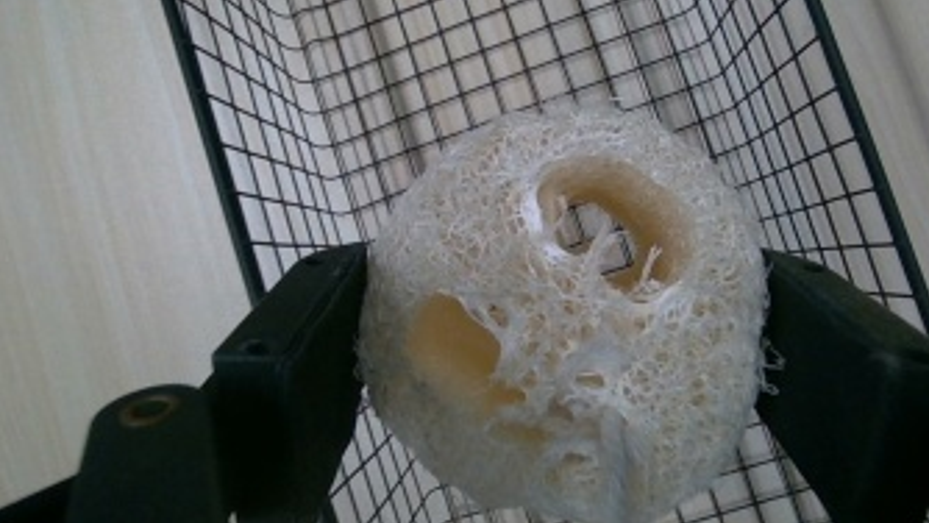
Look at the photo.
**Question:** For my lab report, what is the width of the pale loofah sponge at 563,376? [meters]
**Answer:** Around 0.057 m across.

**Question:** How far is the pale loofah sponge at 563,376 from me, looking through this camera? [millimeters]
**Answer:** 78 mm.

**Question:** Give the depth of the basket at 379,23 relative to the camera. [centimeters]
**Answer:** Around 22.8 cm.

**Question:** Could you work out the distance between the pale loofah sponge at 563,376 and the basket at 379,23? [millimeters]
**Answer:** roughly 187 mm

